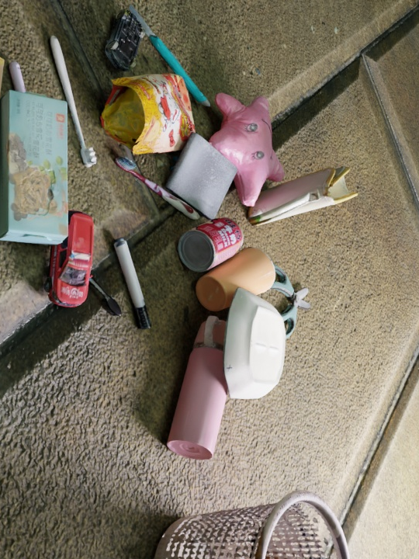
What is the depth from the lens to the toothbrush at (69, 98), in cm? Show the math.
Opposite edges: (53, 35), (92, 166)
Real span across the view ≈ 18.3 cm
Apparent span = √((92 − 53)² + (166 − 35)²) = 137 px
Focal length ≈ 710 px
Depth = focal length × real span ÷ apparent span = 710 × 18.3 ÷ 137 = 94.8 cm
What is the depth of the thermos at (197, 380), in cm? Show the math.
Opposite edges: (224, 320), (188, 458)
Real span across the view ≈ 20.2 cm
Apparent span = √((224 − 188)² + (458 − 320)²) = 143 px
Depth = focal length × real span ÷ apparent span = 710 × 20.2 ÷ 143 = 100.3 cm
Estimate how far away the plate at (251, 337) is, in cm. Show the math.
Opposite edges: (250, 292), (238, 399)
Real span across the view ≈ 16.3 cm
Apparent span = √((250 − 238)² + (399 − 292)²) = 108 px
Depth = focal length × real span ÷ apparent span = 710 × 16.3 ÷ 108 = 107.2 cm
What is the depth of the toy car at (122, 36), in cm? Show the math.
Opposite edges: (134, 15), (113, 67)
Real span across the view ≈ 8.3 cm
Apparent span = √((134 − 113)² + (67 − 15)²) = 56 px
Depth = focal length × real span ÷ apparent span = 710 × 8.3 ÷ 56 = 105.2 cm
